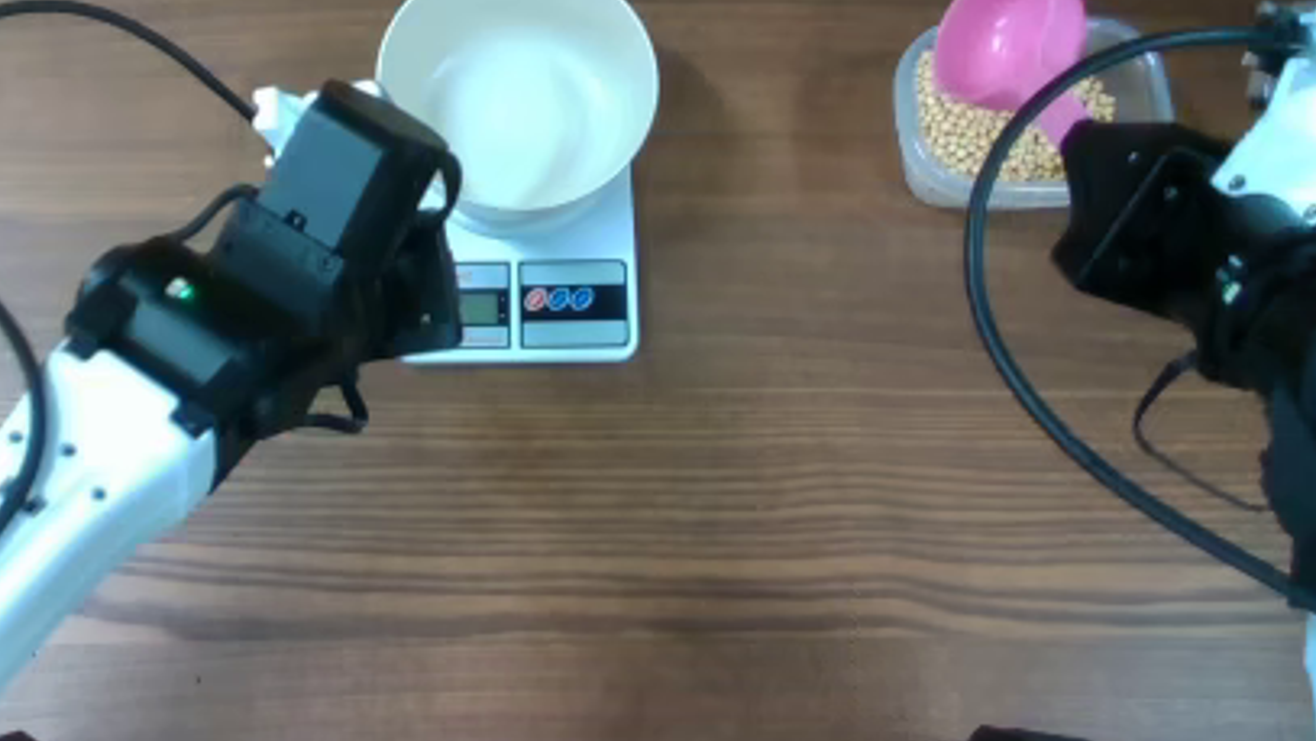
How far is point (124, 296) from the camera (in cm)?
51.4
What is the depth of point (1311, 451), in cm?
44.0
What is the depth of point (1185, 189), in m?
0.549
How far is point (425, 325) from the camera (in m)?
0.679
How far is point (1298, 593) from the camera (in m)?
0.456
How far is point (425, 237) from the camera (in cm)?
67.4
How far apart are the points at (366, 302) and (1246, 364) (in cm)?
33.5
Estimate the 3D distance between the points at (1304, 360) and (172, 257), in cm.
38.7
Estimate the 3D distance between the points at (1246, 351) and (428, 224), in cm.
33.2
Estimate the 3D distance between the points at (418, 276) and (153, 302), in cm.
18.6
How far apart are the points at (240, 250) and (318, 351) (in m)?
0.053
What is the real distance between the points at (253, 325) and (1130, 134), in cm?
36.9
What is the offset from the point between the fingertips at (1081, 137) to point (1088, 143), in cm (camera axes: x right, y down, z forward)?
-0.3, 0.4, -1.3
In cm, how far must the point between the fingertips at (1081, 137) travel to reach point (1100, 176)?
2.3
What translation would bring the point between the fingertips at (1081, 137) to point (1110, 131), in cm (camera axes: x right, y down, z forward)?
0.1, 0.0, -2.6
